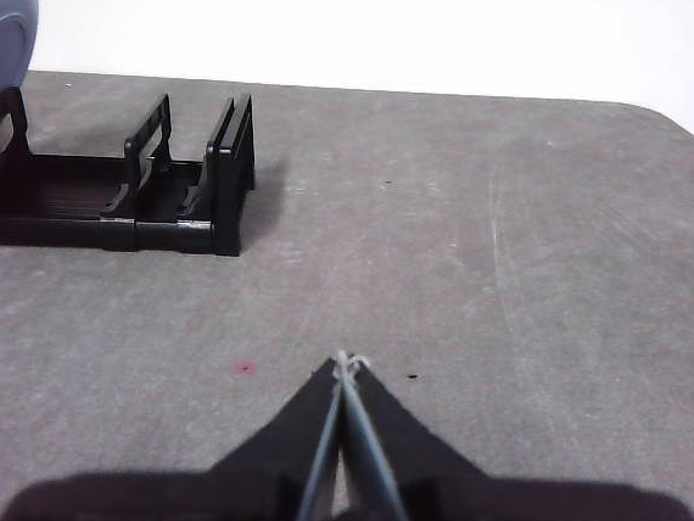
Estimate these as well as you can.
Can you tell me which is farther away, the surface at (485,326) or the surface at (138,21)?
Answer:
The surface at (138,21).
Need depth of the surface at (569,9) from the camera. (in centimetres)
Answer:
Roughly 68.0 cm.
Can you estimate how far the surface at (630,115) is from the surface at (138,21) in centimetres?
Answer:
Roughly 64.0 cm.
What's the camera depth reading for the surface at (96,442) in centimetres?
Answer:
Roughly 24.8 cm.
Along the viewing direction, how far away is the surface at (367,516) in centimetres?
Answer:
Roughly 8.3 cm.
